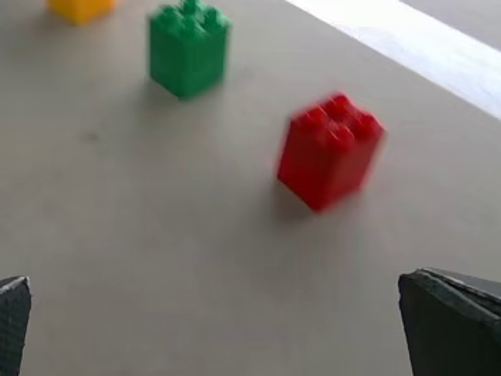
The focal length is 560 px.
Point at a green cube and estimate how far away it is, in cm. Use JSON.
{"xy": [188, 33], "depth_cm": 26.6}
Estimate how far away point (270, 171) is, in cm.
26.1
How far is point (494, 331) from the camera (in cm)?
7.0
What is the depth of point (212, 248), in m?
0.234
